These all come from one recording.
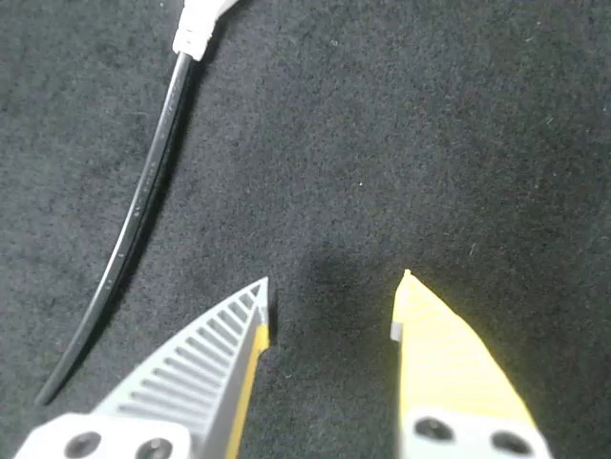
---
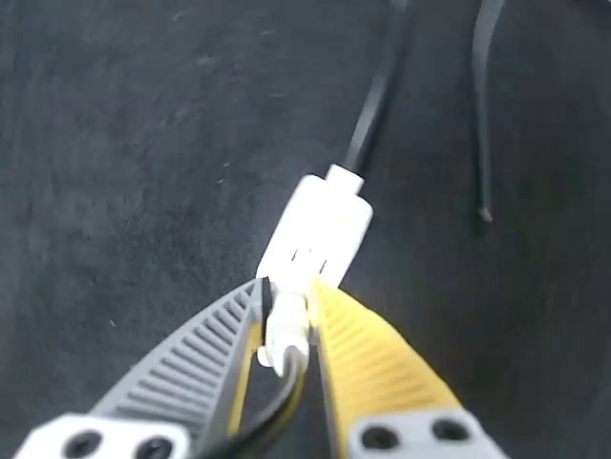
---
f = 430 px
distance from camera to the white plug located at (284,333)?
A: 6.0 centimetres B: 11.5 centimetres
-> B
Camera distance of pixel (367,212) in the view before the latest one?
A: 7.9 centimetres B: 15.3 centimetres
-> B
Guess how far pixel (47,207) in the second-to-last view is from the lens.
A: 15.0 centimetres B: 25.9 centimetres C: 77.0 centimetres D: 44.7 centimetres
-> A
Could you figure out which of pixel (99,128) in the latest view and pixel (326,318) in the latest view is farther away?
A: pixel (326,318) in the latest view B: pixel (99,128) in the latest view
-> B
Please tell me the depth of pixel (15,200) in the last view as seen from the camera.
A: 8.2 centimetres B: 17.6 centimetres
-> B
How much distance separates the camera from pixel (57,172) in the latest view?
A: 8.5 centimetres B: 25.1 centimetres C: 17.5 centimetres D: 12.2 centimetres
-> C
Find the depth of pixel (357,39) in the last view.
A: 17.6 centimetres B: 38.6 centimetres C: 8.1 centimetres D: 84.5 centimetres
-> A
